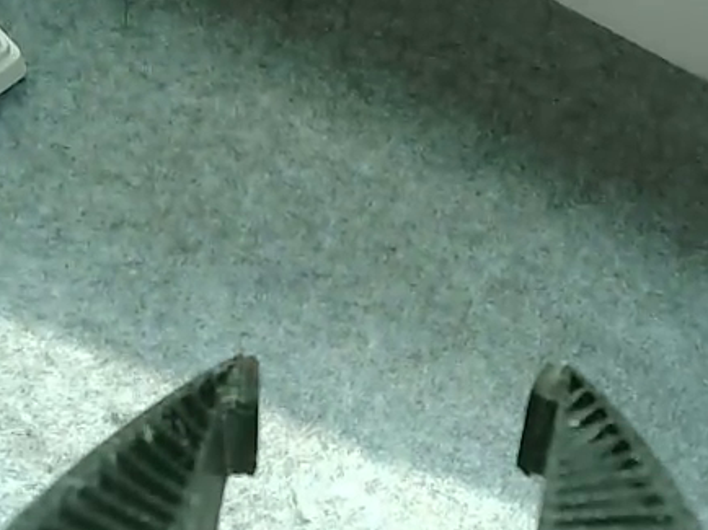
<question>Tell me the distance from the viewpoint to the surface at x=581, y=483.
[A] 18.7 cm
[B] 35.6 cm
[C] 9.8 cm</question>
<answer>C</answer>
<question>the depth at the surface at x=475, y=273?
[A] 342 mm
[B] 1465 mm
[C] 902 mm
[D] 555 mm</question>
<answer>A</answer>
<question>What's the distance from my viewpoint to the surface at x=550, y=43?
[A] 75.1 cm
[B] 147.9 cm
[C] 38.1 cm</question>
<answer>C</answer>
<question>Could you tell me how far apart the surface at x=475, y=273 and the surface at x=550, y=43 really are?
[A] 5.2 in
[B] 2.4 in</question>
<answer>A</answer>
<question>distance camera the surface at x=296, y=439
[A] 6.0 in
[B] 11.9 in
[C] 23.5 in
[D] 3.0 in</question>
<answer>B</answer>
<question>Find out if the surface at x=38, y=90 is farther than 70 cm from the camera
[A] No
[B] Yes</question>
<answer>A</answer>
